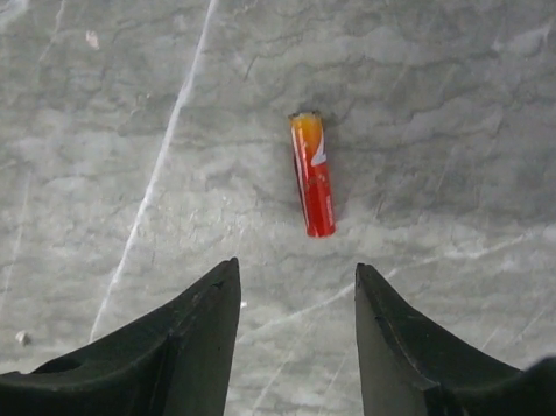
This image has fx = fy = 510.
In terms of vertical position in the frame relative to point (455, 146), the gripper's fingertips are further down.
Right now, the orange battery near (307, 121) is 5cm from the gripper tips.
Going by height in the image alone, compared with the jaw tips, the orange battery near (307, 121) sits higher.
